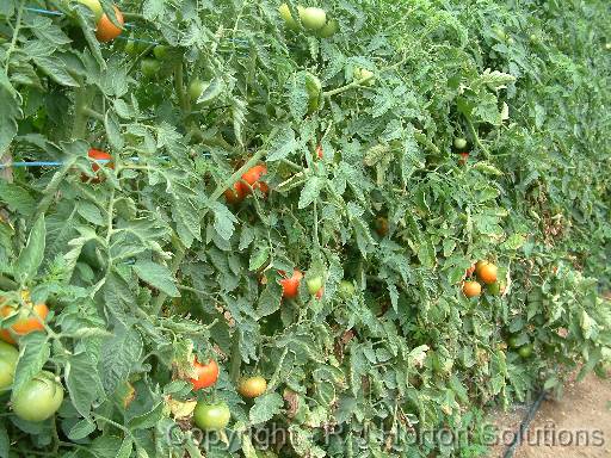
Q1. distance from camera to the green tomato seen at 38,398?
Options: 0.17 meters | 0.34 meters | 1.33 meters | 0.67 meters
A1. 1.33 meters

Q2. What's the camera depth reading for the tomato leaf seen at 156,277?
Options: 0.76 meters | 1.52 meters
A2. 1.52 meters

Q3. How far does the camera sit from the spot at 377,356?
Options: 1.24 meters | 4.70 meters | 2.42 meters | 0.64 meters
A3. 2.42 meters

Q4. Which of the orange tomato seen at 109,28 and the tomato cluster seen at 309,20 is the camera farther from?
Options: the orange tomato | the tomato cluster
A4. the tomato cluster

